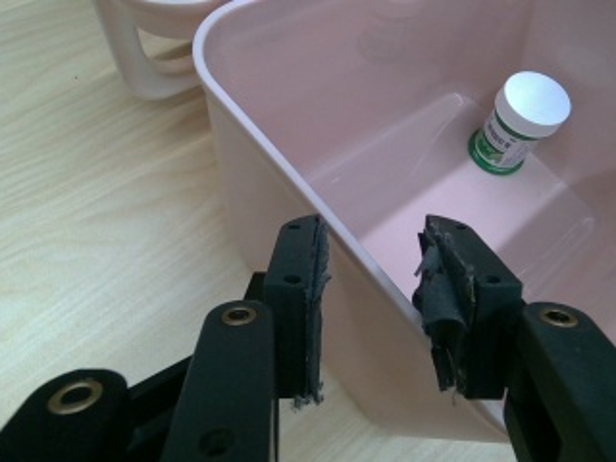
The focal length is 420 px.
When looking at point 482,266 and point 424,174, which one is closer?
point 482,266

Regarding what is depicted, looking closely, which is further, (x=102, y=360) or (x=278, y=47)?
(x=102, y=360)

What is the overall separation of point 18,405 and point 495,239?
262mm

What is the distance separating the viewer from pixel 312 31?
6.49 inches

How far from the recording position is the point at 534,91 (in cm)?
23.3

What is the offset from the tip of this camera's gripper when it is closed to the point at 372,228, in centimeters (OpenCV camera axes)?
(2.1, -0.9, 13.5)

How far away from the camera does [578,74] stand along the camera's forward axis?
23.1 cm

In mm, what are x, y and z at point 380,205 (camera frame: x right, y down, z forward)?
(45, -16, 255)

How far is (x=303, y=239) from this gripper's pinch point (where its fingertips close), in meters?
0.033

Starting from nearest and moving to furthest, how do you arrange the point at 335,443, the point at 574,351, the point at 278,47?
the point at 574,351 → the point at 278,47 → the point at 335,443

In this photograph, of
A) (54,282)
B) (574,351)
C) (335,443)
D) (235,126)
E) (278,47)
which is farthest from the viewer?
(54,282)

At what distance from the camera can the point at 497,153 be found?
259 mm

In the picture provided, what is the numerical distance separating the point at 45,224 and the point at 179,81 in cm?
10.7

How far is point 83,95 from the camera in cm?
26.9

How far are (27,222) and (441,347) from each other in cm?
23.1

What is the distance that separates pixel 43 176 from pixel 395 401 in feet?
0.728

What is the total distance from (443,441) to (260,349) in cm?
17.6

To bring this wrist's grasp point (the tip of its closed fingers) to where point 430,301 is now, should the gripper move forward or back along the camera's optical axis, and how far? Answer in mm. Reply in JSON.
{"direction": "back", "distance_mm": 32}

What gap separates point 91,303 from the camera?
0.213 metres

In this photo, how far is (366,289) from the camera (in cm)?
8.9

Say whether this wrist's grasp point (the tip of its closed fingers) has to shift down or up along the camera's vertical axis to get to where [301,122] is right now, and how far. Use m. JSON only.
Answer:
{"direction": "up", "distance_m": 0.062}

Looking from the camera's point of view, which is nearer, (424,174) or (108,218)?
(108,218)

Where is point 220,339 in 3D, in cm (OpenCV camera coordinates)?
(-1.3, 1.7, 6.5)

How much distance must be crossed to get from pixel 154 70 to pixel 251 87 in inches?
3.95

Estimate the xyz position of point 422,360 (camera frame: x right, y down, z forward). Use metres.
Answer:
(0.024, 0.028, 0.087)

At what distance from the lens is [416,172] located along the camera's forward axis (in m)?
0.269

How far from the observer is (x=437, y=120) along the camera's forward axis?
0.290 m
